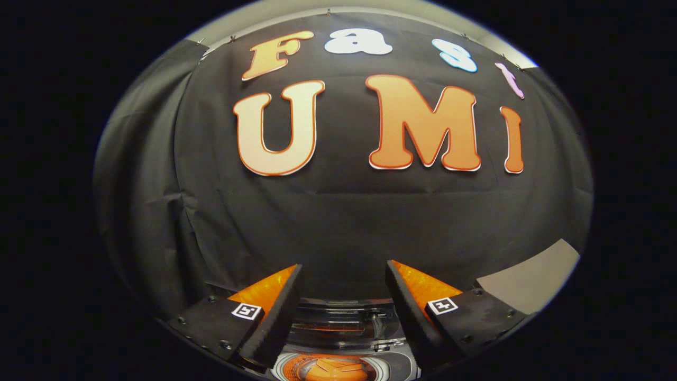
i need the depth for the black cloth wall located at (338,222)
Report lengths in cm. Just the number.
51.1
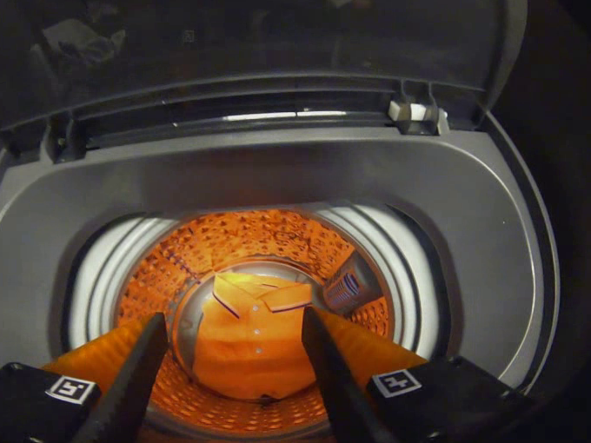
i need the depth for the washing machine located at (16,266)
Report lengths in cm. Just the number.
11.2
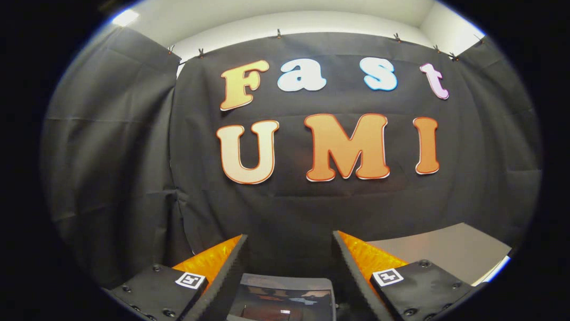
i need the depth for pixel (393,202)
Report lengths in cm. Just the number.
66.3
